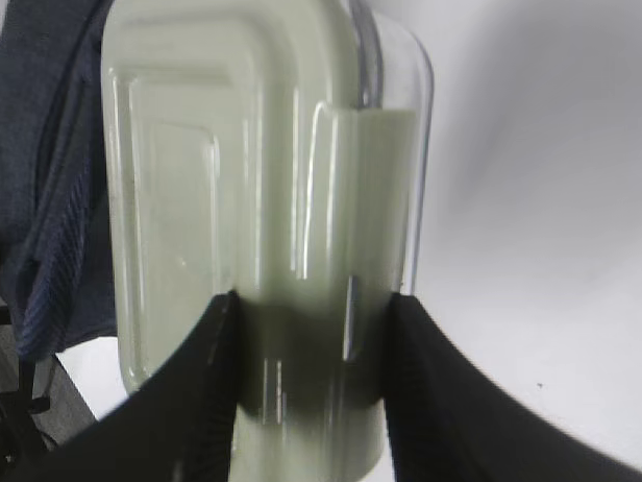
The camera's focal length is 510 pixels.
How do pixel (251, 466) and pixel (630, 93) compare, which is closer to the camera?
Answer:
pixel (251, 466)
Is pixel (454, 174) set back farther from the camera than pixel (585, 149)? (yes/no)
Answer:
yes
Guess how far pixel (516, 281) is from the lens.
Answer:
0.296 meters
Quick one: pixel (2, 279) or pixel (52, 104), which is farther out from the camera?
Answer:
pixel (2, 279)
Please give distance of pixel (454, 174) from pixel (516, 281).
Answer:
0.075 meters
how far apart pixel (251, 466) and pixel (52, 104)
Answer:
0.215 meters
Pixel (630, 93) to pixel (585, 149), how far?
Answer:
0.035 meters
